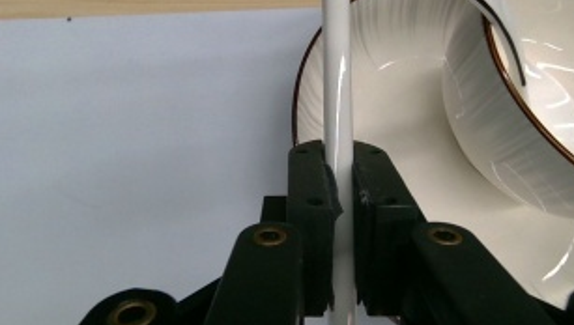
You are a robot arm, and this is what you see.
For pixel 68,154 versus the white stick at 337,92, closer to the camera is the white stick at 337,92.
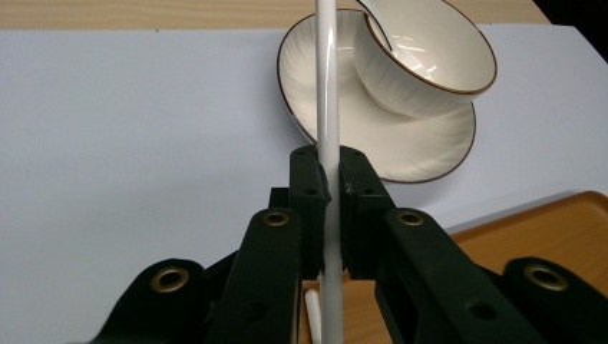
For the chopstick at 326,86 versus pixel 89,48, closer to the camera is the chopstick at 326,86.
